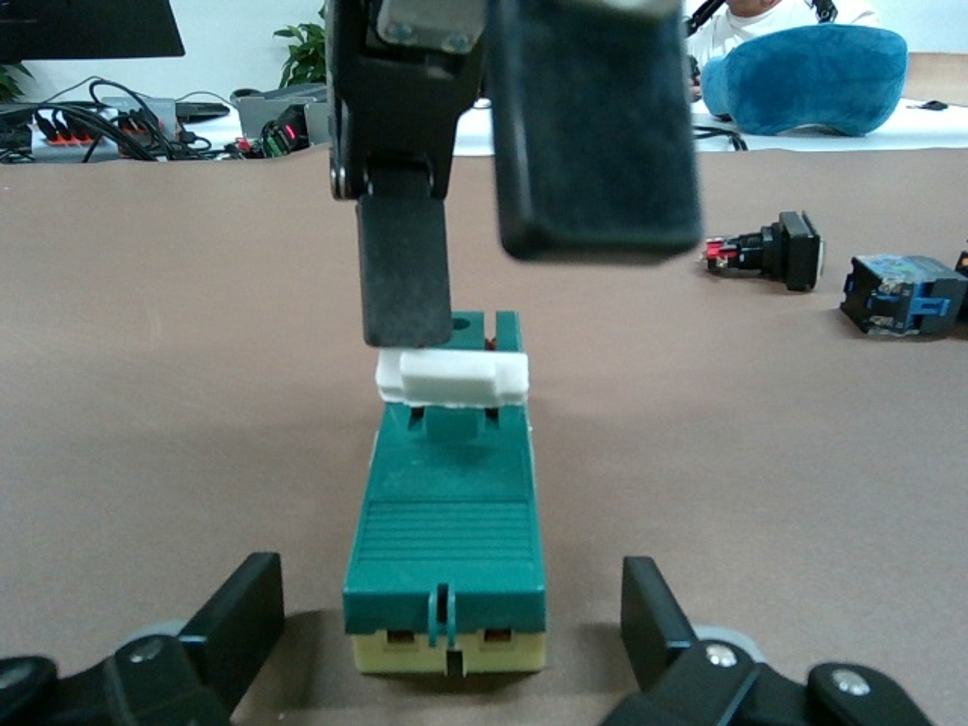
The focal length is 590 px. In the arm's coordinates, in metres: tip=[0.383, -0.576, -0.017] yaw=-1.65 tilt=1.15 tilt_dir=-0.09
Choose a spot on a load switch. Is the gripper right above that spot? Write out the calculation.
Load switch: pixel (446, 522)
Spot straight below the gripper: (451, 591)
Offset right in the picture ~ 0.001 m
Offset up in the picture ~ -0.011 m (measured parallel to the ground, though from here the point appears above the landing spot)
Picture right, in the arm's axes = (cos(yaw), sin(yaw)) = (cos(-1.65), sin(-1.65)) = (-0.079, -0.997)
Picture up, in the arm's axes = (-sin(yaw), cos(yaw)) = (0.997, -0.079)
Move = offset right * picture right + offset up * picture up = 0.001 * (-0.079, -0.997) + (-0.011) * (0.997, -0.079) = (-0.011, 0.000) m
New position = tip + move = (0.383, -0.576) + (-0.011, 0.000) = (0.372, -0.576) m
Length of the move = sqrt((-0.011)**2 + 0.000**2) = 0.011 m
Lined up (within 0.02 m)? 0.011 < 0.02, so yes
